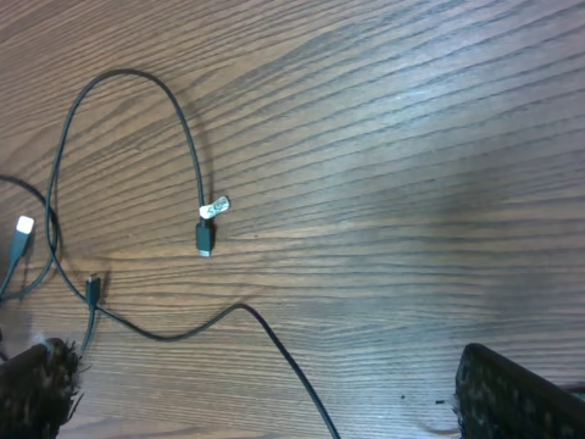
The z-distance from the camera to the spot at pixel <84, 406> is 390 millimeters.
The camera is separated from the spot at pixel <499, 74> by 220 millimeters.
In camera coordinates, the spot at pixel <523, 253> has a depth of 233 millimeters.
